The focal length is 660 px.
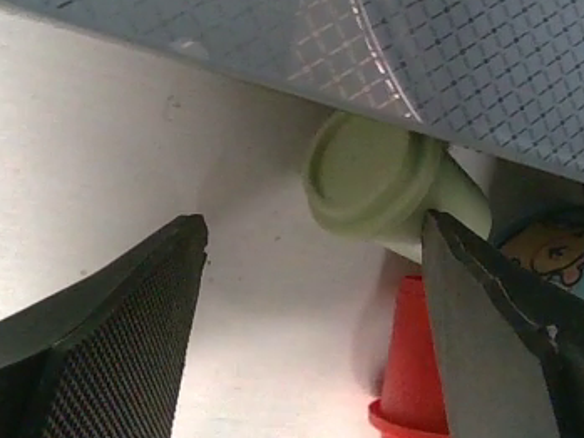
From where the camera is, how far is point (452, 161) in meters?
0.148

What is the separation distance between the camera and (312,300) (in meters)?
0.169

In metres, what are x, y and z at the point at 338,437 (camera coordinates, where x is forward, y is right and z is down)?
(0.183, 0.013, 0.058)

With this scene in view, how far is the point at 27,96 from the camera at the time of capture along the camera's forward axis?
129 millimetres

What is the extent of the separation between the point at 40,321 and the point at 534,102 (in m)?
0.095

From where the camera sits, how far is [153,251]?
11.9cm

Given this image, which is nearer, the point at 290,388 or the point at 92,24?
the point at 92,24

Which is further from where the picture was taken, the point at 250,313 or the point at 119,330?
the point at 250,313

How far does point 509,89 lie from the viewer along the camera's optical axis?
12.1cm

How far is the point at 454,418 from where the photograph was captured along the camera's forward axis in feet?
0.399

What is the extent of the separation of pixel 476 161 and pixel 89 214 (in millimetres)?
105

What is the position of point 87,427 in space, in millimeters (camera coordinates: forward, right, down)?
(83, -25, 25)

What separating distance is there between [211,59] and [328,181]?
0.193 feet

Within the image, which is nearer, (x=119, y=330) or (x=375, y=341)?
(x=119, y=330)

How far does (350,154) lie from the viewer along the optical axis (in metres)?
0.147

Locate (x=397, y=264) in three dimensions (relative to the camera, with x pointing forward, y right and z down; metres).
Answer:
(0.179, 0.028, 0.012)

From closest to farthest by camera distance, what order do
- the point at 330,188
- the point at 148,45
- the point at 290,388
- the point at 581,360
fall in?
the point at 581,360 → the point at 148,45 → the point at 330,188 → the point at 290,388

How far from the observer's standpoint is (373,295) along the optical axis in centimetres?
17.7

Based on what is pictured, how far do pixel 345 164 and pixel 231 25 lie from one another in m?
0.058

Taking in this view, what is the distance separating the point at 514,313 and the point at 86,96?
0.305 ft

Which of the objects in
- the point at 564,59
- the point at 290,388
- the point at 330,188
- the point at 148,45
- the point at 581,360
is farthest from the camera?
the point at 290,388

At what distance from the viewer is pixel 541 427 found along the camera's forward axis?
0.242ft

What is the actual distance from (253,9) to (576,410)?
2.67 inches
